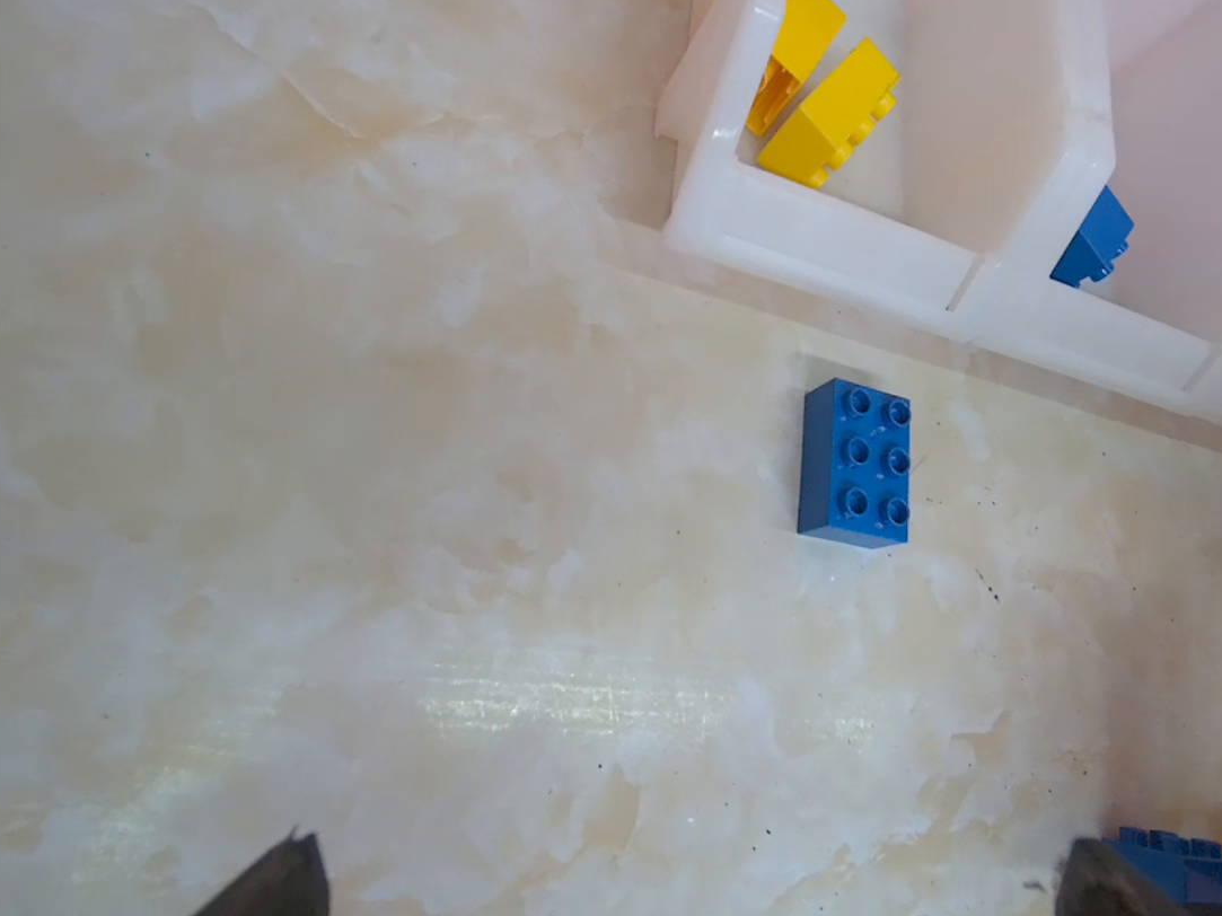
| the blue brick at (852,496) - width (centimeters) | 3.7 |
